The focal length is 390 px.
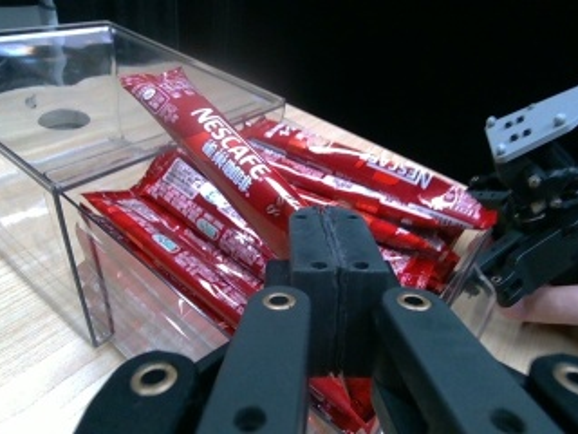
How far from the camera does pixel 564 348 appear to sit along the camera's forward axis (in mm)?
277

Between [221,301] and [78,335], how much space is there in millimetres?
129

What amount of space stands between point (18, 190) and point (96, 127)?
206mm

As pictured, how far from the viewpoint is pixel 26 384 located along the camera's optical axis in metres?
0.196

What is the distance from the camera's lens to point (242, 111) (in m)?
0.240

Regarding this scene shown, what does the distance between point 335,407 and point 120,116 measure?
0.342 m

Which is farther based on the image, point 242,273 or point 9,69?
point 9,69

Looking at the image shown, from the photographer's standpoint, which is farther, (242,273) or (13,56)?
(13,56)

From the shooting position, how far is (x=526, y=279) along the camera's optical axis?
23.7cm

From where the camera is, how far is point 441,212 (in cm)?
19.1

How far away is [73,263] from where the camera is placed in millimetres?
176

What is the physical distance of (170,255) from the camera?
15.5 centimetres

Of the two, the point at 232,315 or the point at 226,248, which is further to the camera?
the point at 226,248

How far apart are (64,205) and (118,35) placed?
22.5 centimetres

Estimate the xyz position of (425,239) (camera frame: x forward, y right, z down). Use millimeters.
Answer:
(175, 60, 10)

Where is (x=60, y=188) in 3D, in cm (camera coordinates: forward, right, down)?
(15.4, -9.1, -1.1)

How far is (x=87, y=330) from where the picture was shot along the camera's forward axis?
214mm
